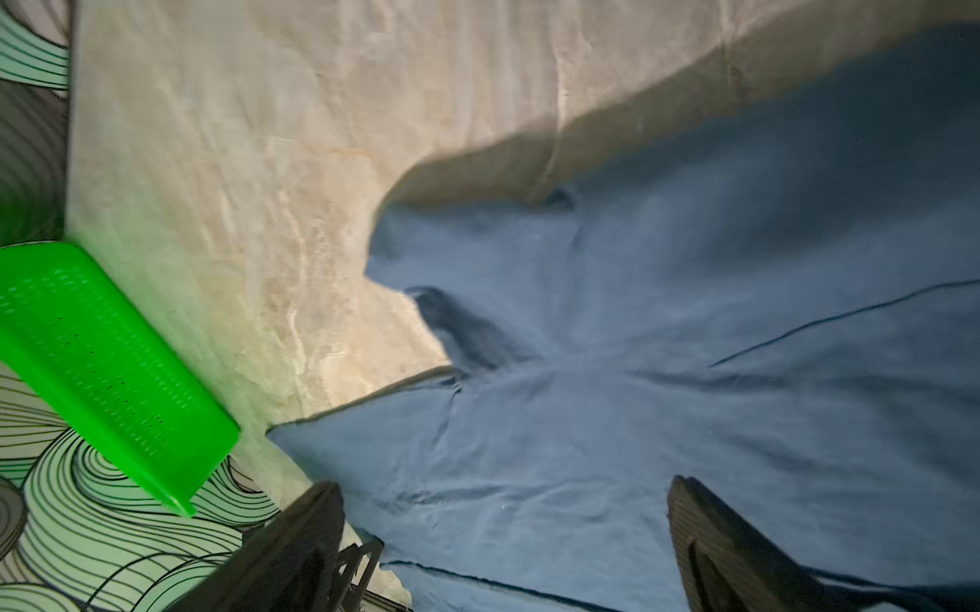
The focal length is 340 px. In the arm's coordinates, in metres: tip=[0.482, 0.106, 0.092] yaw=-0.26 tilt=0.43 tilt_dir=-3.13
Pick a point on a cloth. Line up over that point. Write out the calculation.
Cloth: pixel (719, 320)
Going straight down, the gripper lands at: (570, 331)
Error right in the image ≈ 0.054 m
Error up in the image ≈ 0.020 m
Image right, in the arm's axes = (cos(yaw), sin(yaw)) = (cos(-0.26), sin(-0.26)) = (0.966, -0.257)
Image up, in the arm's axes = (-sin(yaw), cos(yaw)) = (0.257, 0.966)
Move = error right × image right + error up × image up = 0.054 × (0.966, -0.257) + 0.020 × (0.257, 0.966) = (0.057, 0.005) m
New position = tip + move = (0.482, 0.106) + (0.057, 0.005) = (0.539, 0.111) m
Length of the move = √(0.057² + 0.005²) = 0.057 m
Lined up to begin with (within 0.02 m)? 0.057 ≥ 0.02, so no
